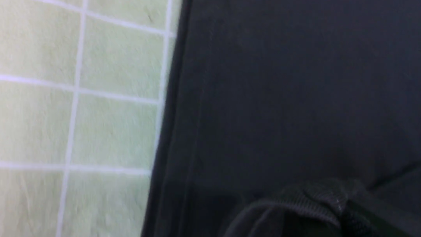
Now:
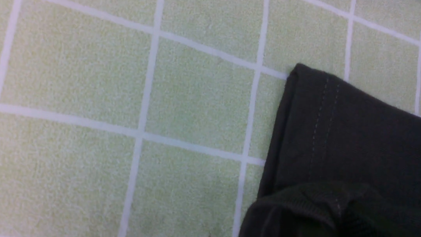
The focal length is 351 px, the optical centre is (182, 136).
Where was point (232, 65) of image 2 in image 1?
out of view
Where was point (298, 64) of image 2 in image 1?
out of view
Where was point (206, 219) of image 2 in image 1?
[148, 4]
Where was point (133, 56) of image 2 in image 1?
out of view
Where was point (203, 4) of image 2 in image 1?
out of view
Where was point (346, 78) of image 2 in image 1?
out of view
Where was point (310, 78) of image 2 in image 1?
out of view
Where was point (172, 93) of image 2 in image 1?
out of view
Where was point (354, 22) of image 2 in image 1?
out of view
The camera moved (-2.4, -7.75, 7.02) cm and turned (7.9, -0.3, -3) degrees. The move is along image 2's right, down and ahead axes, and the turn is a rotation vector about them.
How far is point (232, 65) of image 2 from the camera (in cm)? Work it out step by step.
Same point in image 1: out of view, so can't triangulate
Estimated depth ≈ 14.4 cm
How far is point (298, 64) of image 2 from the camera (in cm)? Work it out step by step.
Same point in image 1: out of view, so can't triangulate
Estimated depth ≈ 15.2 cm
